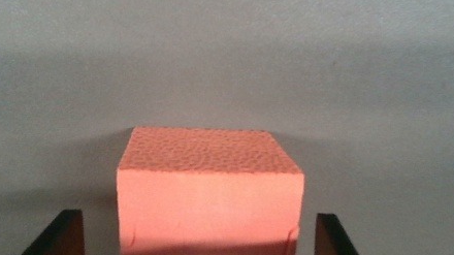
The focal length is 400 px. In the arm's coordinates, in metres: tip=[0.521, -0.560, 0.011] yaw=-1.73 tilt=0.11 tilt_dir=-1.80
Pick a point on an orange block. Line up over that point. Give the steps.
Orange block: at (209, 216)
Where the gripper would land: (200, 236)
Error right in the image: about 0.002 m
Error up in the image: about 0.028 m
Image right, in the arm's axes = (cos(yaw), sin(yaw)) = (cos(-1.73), sin(-1.73)) = (-0.159, -0.987)
Image up, in the arm's axes = (-sin(yaw), cos(yaw)) = (0.987, -0.159)
Move = error right * image right + error up * image up = 0.002 * (-0.159, -0.987) + 0.028 * (0.987, -0.159) = (0.027, -0.006) m
Target = tip + move = (0.521, -0.560) + (0.027, -0.006) = (0.548, -0.566) m
Length of the move = sqrt(0.027^2 + (-0.006)^2) = 0.028 m
Lined up already (within 0.02 m)? 0.028 >= 0.02, so no
